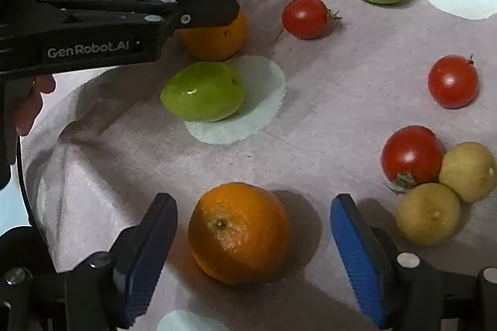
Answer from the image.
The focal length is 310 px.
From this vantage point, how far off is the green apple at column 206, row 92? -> 168 millimetres, roughly.
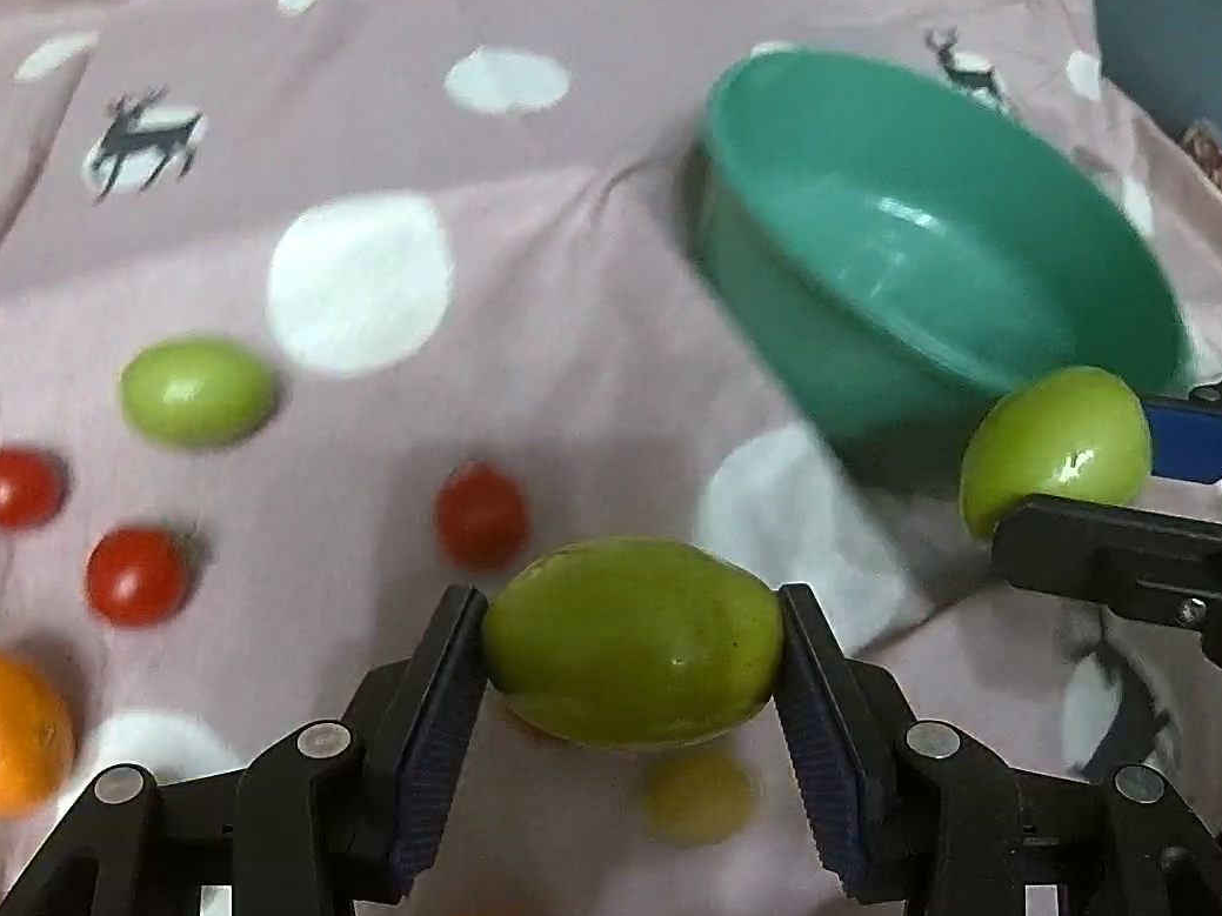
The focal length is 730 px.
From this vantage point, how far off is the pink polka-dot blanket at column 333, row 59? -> 347 millimetres, roughly.
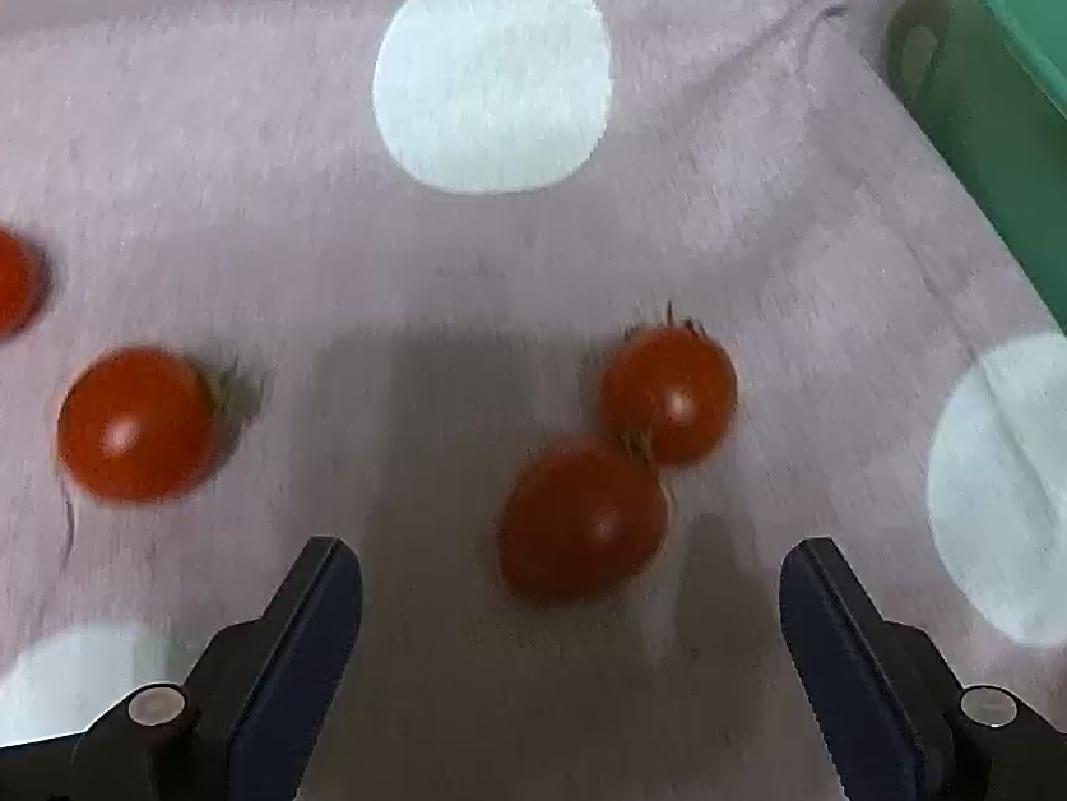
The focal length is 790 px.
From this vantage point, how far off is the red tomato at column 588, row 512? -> 129 millimetres, roughly.
